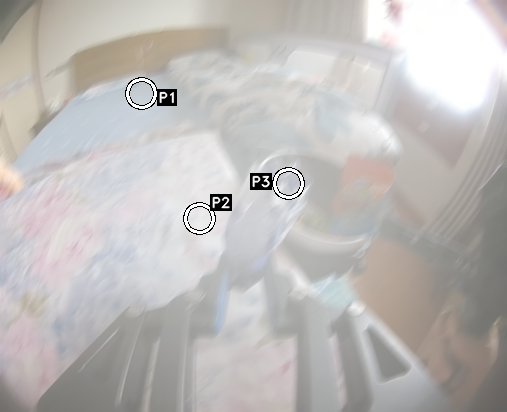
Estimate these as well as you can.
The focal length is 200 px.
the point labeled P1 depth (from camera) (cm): 105
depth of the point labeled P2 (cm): 24
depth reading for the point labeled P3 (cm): 13
